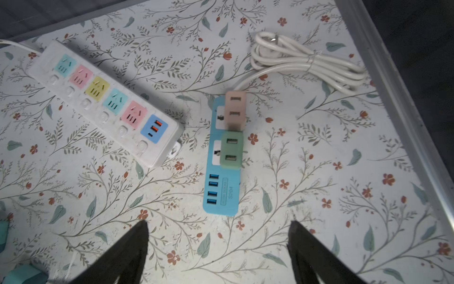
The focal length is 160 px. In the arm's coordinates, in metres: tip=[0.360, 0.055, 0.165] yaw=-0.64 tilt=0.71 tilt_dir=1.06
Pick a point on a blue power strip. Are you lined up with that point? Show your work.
Blue power strip: at (221, 194)
Going straight down, the gripper lands at: (226, 201)
Gap right in the image: about -0.007 m
Gap up in the image: about 0.007 m
Image right, in the arm's axes = (cos(yaw), sin(yaw)) = (cos(-0.64), sin(-0.64)) = (0.802, -0.597)
Image up, in the arm's axes = (-sin(yaw), cos(yaw)) = (0.597, 0.802)
Move = gap right * image right + gap up * image up = -0.007 * (0.802, -0.597) + 0.007 * (0.597, 0.802) = (-0.001, 0.010) m
Goal = tip + move = (0.360, 0.055) + (-0.001, 0.010) = (0.359, 0.065) m
Length of the move = sqrt((-0.001)^2 + 0.010^2) = 0.010 m
Lined up (within 0.02 m)? 0.010 < 0.02, so yes
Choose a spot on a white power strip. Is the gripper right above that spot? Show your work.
White power strip: at (130, 119)
Going straight down, the gripper lands at: (226, 201)
Gap right in the image: about -0.151 m
Gap up in the image: about 0.113 m
Image right, in the arm's axes = (cos(yaw), sin(yaw)) = (cos(-0.64), sin(-0.64)) = (0.802, -0.597)
Image up, in the arm's axes = (-sin(yaw), cos(yaw)) = (0.597, 0.802)
Move = gap right * image right + gap up * image up = -0.151 * (0.802, -0.597) + 0.113 * (0.597, 0.802) = (-0.054, 0.181) m
Goal = tip + move = (0.360, 0.055) + (-0.054, 0.181) = (0.306, 0.236) m
Length of the move = sqrt((-0.054)^2 + 0.181^2) = 0.189 m
Lined up (within 0.02 m)? 0.189 >= 0.02, so no
